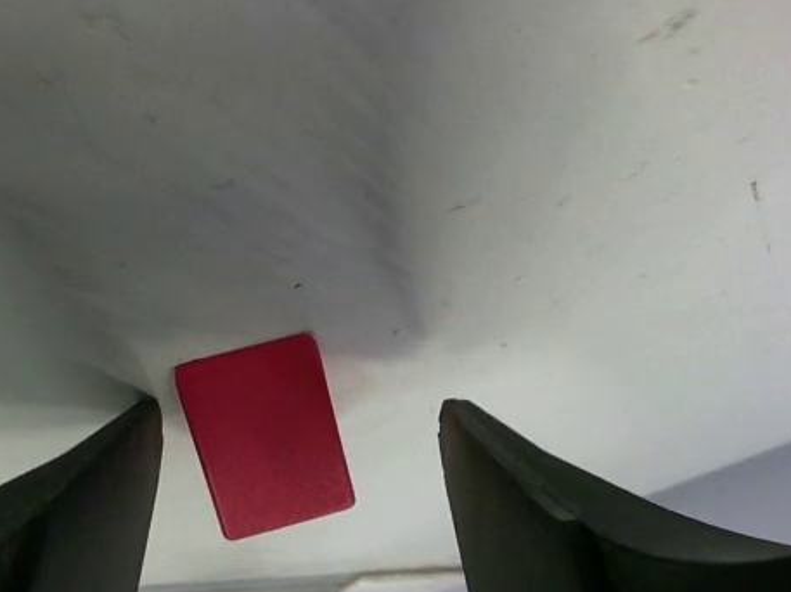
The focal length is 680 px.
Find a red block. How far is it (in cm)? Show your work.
Pixel: (258, 411)
Endpoints: (199, 454), (335, 420)
Apparent size = sqrt((335 - 199)**2 + (454 - 420)**2) = 140 px
Real size ~ 2.8 cm
Distance = focal length * real size / apparent size = 680 * 2.8 / 140 = 13.6 cm
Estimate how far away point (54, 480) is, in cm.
9.5
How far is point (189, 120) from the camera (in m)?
0.08
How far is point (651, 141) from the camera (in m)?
0.11
